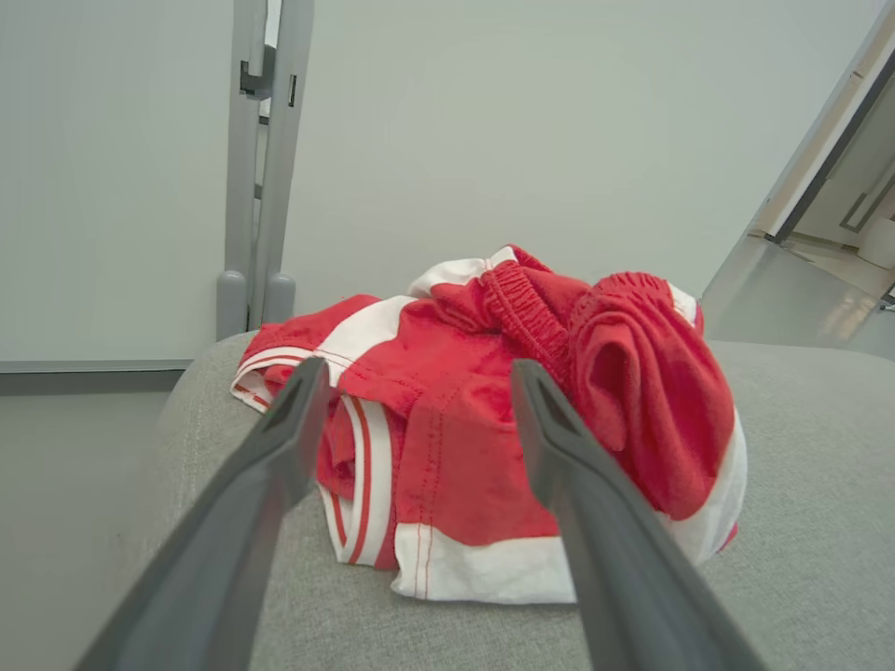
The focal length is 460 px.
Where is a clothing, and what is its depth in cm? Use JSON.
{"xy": [434, 513], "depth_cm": 20.1}
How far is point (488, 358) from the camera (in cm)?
22.5
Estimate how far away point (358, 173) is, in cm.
62.2
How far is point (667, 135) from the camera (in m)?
0.742
